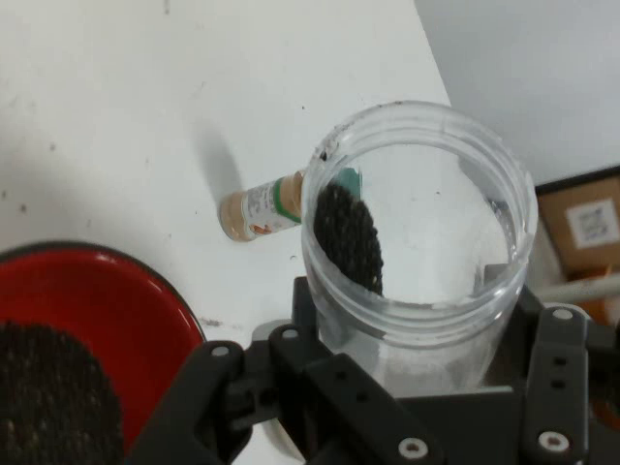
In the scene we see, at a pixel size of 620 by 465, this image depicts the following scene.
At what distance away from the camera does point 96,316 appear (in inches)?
11.76

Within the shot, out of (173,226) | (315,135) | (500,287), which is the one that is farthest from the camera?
(315,135)

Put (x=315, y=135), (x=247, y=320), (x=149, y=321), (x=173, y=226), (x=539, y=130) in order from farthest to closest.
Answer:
(x=539, y=130) > (x=315, y=135) > (x=247, y=320) > (x=173, y=226) > (x=149, y=321)

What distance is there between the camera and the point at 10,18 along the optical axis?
1.059ft

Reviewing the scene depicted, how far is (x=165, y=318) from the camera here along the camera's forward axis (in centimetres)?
29.9

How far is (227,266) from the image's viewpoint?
0.415 meters

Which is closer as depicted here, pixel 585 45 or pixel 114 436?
pixel 114 436

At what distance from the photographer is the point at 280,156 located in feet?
1.614

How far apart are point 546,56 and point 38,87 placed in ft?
3.075

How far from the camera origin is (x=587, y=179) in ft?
2.985

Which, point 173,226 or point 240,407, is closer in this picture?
point 240,407

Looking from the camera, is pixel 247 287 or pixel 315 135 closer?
pixel 247 287

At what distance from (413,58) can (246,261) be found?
444 millimetres

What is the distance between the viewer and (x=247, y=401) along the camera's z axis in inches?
5.38

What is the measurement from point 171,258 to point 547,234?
1.194 metres

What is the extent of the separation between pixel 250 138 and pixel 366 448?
0.390 metres

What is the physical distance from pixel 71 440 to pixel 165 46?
264mm

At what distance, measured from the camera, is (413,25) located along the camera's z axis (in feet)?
2.556

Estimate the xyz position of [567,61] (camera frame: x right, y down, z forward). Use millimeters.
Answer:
(448, -298, 1033)

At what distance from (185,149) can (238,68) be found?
102 millimetres

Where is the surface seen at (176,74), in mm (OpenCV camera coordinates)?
(-94, -111, 415)

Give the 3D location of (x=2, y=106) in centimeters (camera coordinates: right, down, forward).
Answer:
(-16.1, -6.6, 31.0)

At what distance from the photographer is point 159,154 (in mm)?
388
